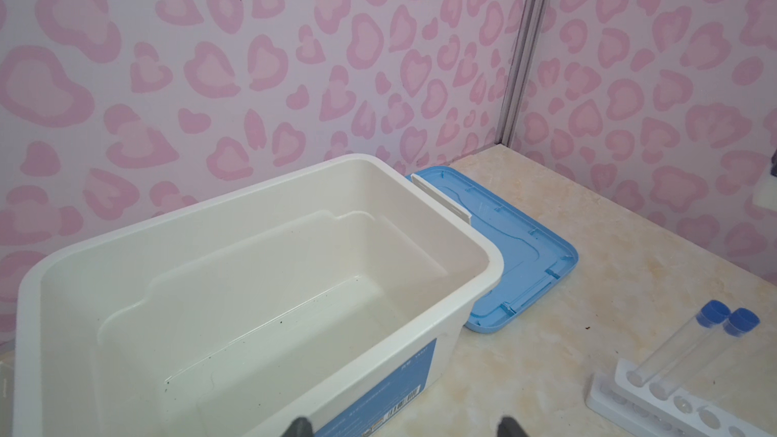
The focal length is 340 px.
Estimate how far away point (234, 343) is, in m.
0.41
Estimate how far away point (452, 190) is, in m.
0.67
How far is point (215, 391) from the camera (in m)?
0.37
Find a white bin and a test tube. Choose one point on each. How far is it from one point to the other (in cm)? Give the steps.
White bin: at (228, 318), depth ≈ 39.8 cm
Test tube: at (715, 312), depth ≈ 27.6 cm
Gap in the image plane ≈ 45.5 cm
Depth gap = 39.8 - 27.6 = 12.2 cm
Straight-line distance = √(gap in the image plane² + depth gap²) = √(45.5² + 12.2²) = 47.1 cm
